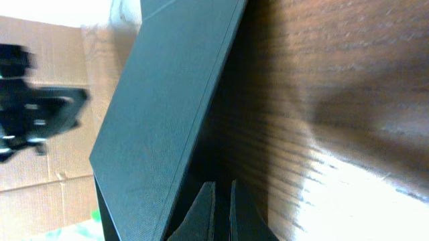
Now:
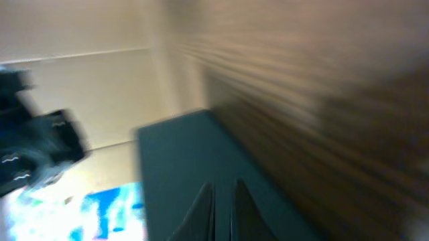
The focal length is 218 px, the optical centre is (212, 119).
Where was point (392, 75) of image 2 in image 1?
[264, 132]
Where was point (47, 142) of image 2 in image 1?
out of view
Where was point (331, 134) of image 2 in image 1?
[243, 161]
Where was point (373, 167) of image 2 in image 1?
[260, 176]
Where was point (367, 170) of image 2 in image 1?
[258, 178]
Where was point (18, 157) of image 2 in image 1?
out of view
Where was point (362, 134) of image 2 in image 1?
[255, 159]
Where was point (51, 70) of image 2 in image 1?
out of view
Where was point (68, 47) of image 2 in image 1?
out of view
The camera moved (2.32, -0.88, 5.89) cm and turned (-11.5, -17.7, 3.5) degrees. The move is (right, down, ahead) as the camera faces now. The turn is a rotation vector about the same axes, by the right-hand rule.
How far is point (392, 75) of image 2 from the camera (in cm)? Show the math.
Match in image 1: (264, 132)
Lens distortion: small
Without the rotation = (264, 132) rotated by (11.5, 17.7, -3.5) degrees = (344, 80)
Disparity in x = 344 - 392 = -48 px
Pixels from centre = 344 - 212 = 132 px
Depth = (focal length * move right - pixels from centre * move ahead) / disparity = (218 * 2.32 - 132 * 5.89) / (-48) = (505.76 - 777.48) / (-48) = -271.72 / (-48) = 5.7 cm
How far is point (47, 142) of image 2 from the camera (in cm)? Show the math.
Match in image 1: out of view, so can't triangulate
Estimated depth ≈ 20.1 cm
